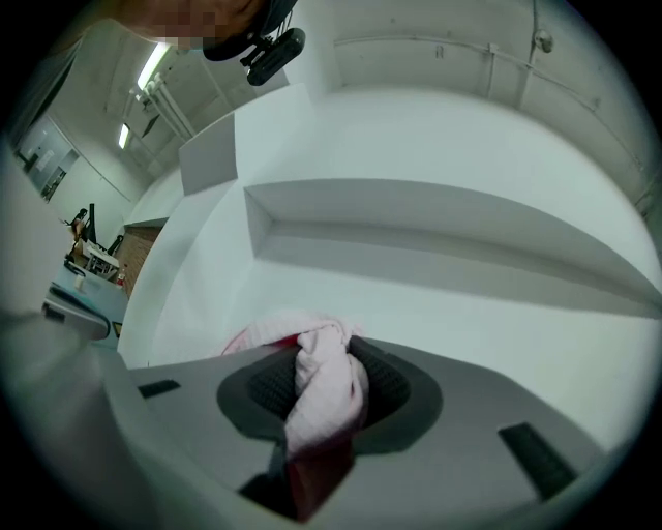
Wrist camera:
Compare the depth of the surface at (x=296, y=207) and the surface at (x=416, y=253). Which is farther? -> the surface at (x=296, y=207)
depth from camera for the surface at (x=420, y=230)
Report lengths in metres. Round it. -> approx. 0.37 metres
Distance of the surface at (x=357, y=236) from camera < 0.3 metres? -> no
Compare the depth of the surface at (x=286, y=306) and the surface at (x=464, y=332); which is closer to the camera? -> the surface at (x=464, y=332)
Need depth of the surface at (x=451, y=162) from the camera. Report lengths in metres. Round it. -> approx. 0.24 metres
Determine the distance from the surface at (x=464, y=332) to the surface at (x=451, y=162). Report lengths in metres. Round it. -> approx. 0.35 metres
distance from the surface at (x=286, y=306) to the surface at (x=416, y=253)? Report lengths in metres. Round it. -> approx. 0.35 metres
